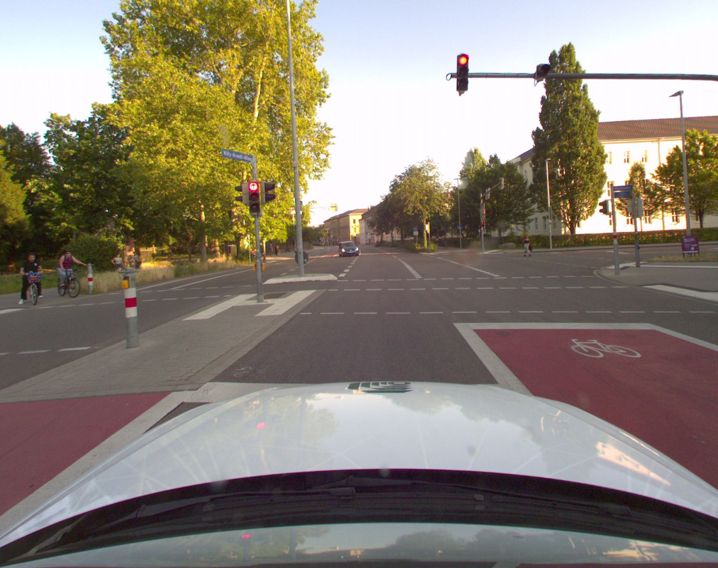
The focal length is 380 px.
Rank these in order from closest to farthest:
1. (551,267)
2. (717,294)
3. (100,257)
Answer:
(717,294), (551,267), (100,257)

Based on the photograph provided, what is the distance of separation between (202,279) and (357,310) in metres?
14.8

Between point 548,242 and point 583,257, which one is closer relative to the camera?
point 583,257

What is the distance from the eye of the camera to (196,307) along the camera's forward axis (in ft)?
34.1

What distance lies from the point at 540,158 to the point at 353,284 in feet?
117

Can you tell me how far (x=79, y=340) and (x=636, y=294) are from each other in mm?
12799

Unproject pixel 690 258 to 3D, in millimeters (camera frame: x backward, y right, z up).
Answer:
(-18563, 16790, 1288)

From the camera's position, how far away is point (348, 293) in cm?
1129

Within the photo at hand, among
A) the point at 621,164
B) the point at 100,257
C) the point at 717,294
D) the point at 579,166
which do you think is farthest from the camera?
the point at 621,164

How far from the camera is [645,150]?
48.0 metres

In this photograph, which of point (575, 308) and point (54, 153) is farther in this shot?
point (54, 153)

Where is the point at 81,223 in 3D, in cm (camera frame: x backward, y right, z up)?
(-4104, -2916, 643)

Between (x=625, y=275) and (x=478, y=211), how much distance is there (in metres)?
30.6

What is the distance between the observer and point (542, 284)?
40.8 feet

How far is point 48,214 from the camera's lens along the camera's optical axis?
152 ft

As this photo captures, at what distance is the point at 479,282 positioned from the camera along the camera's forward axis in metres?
13.4

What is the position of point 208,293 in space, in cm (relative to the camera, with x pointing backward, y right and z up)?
(-1371, -522, -28)

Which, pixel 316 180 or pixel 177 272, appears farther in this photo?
pixel 316 180

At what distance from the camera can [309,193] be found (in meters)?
41.9

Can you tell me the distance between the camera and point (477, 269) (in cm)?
1909

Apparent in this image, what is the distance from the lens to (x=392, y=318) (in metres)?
7.60

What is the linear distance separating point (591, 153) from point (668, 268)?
2509 cm

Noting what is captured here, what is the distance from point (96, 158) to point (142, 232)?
1238 cm
